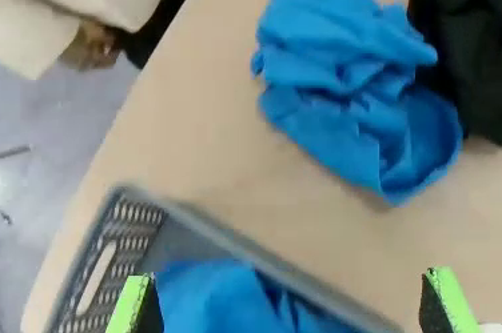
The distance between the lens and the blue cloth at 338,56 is 39.0 centimeters.
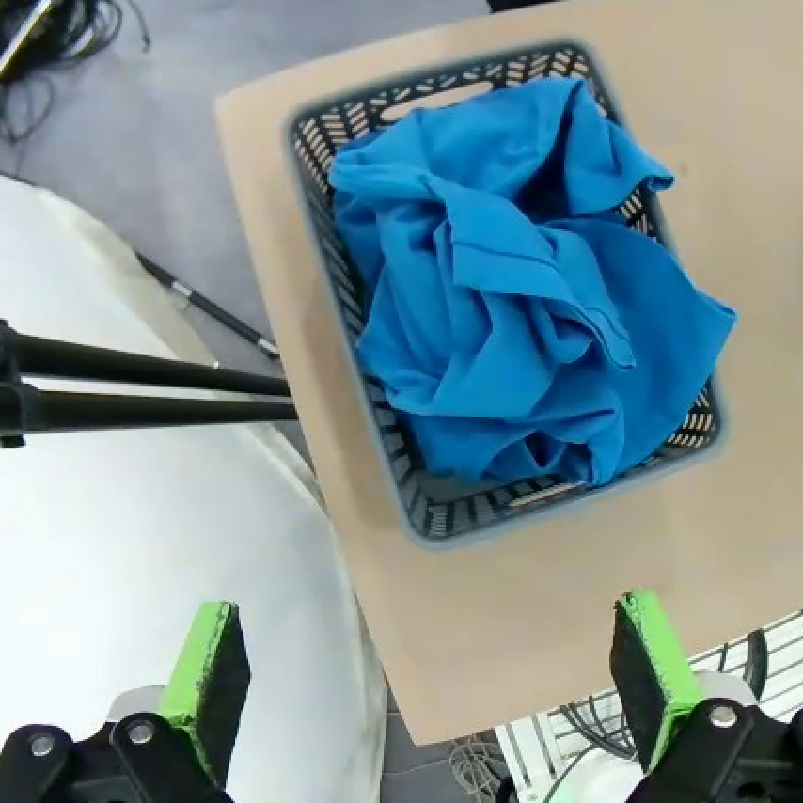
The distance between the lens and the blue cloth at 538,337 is 38.4 centimeters.
